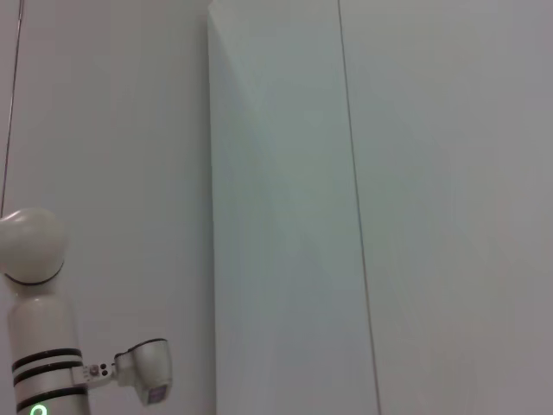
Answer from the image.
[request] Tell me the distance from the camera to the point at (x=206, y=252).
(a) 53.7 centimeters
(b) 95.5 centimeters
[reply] b
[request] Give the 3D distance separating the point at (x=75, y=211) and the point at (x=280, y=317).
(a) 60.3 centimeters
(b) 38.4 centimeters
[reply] b
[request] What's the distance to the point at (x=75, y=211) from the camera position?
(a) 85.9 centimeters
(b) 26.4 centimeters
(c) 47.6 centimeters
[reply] a
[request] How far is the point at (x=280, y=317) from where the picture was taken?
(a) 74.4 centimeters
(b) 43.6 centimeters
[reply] a
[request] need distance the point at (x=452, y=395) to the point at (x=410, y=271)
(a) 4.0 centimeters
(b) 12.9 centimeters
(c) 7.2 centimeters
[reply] b
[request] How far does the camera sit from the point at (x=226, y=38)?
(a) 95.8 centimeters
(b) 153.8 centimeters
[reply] a
